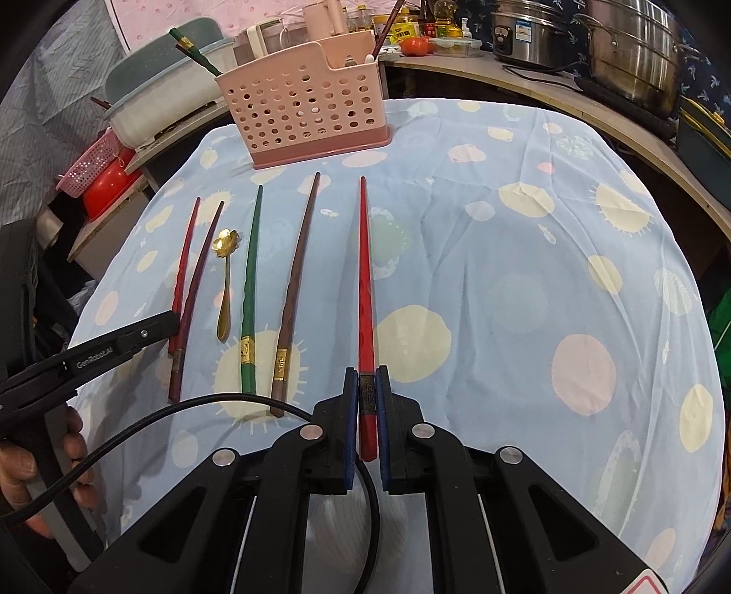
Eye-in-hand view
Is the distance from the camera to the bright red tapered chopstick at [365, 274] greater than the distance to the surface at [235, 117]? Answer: no
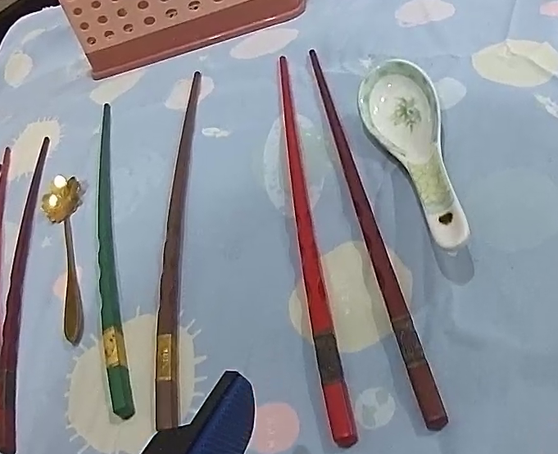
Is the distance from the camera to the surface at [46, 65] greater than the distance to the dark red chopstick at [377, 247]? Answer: yes
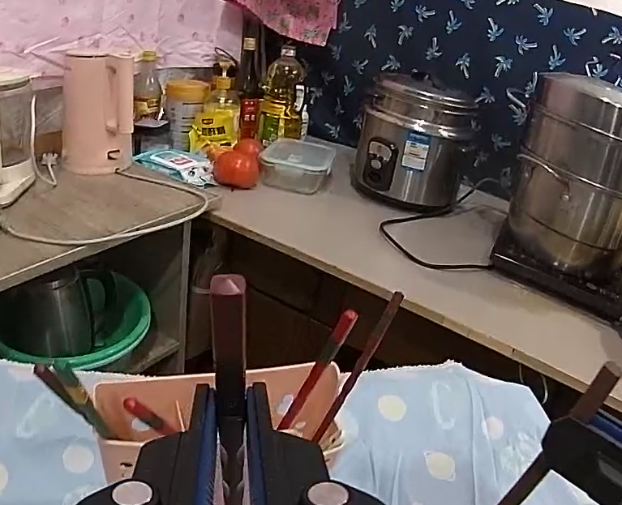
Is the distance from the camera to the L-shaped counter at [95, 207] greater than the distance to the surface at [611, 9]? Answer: no
